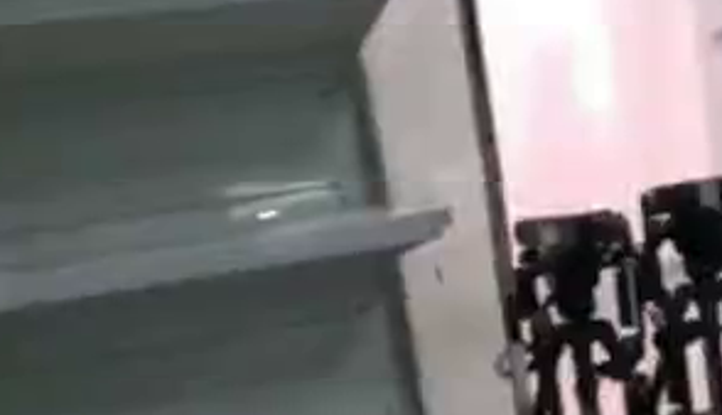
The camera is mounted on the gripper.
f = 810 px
Query: How far does the camera sit from pixel (x=303, y=69), in m? Digits only.
Result: 1.4
Query: Checking: how far is pixel (x=244, y=263) from my camera right now, in m? Digits only.
Result: 1.0
Query: How much distance separates the camera from pixel (x=487, y=249), in m? Digits only.
Result: 1.0
Query: Please tell me the depth of pixel (x=411, y=281) as seen from the camera. [m] Digits only.
Result: 1.4
Query: Pixel (x=693, y=232) or pixel (x=524, y=18), farther from camera?
Result: pixel (x=524, y=18)
Query: Guess how far pixel (x=482, y=133) is from the lens. [m] Digits only.
Result: 1.0
Query: I'd like to know the distance between pixel (x=524, y=18) and pixel (x=482, y=133). [m] Digits only.
Result: 0.9
Query: How far off is pixel (x=411, y=281) from pixel (x=693, y=232), in m? Digits only.
Result: 0.5
